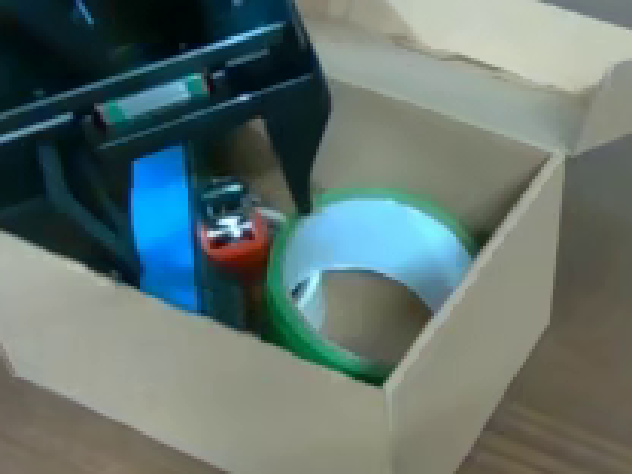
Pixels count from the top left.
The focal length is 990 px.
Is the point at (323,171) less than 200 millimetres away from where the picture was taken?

nope

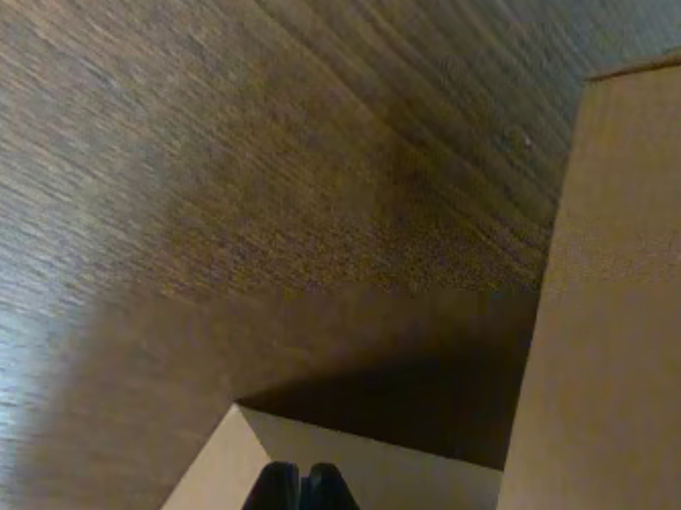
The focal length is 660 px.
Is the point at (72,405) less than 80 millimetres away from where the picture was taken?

nope

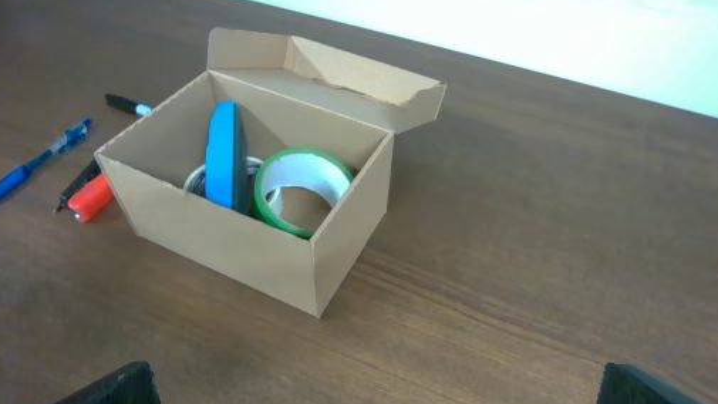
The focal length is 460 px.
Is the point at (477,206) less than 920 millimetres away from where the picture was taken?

yep

